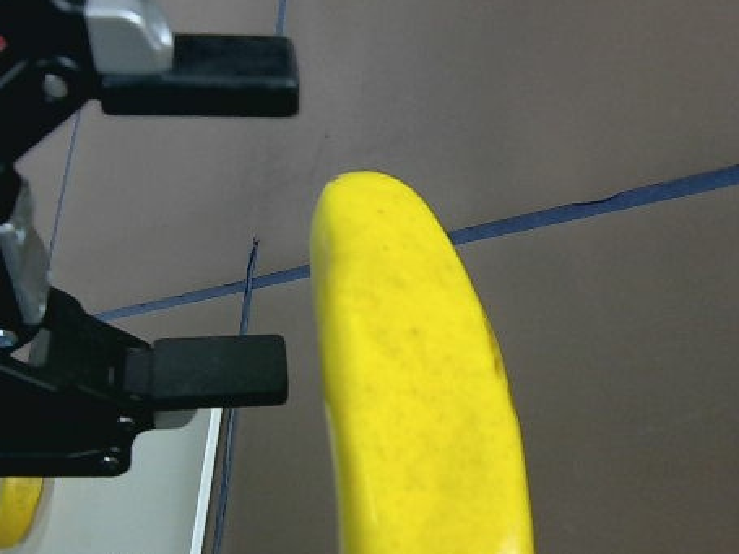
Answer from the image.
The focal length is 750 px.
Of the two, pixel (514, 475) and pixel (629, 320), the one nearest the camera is pixel (514, 475).
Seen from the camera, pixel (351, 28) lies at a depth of 24.0 inches.
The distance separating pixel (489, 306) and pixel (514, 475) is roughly 12.9 inches.
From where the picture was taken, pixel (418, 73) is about 21.3 inches away.
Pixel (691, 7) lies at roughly 16.0 inches from the camera.
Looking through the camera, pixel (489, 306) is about 17.4 inches away.
